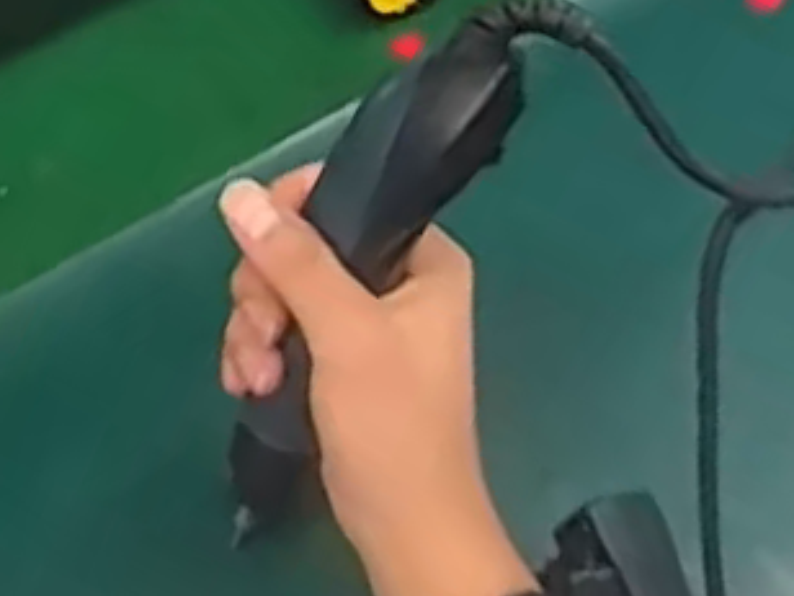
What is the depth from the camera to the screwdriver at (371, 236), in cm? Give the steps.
Opposite edges: (517, 48), (236, 536)
Actual span across the view ≈ 18.9 cm
Apparent span = √((517 − 236)² + (536 − 48)²) = 563 px
Focal length ≈ 1460 px
Distance from the camera = focal length × actual span ÷ apparent span = 1460 × 18.9 ÷ 563 = 49.0 cm
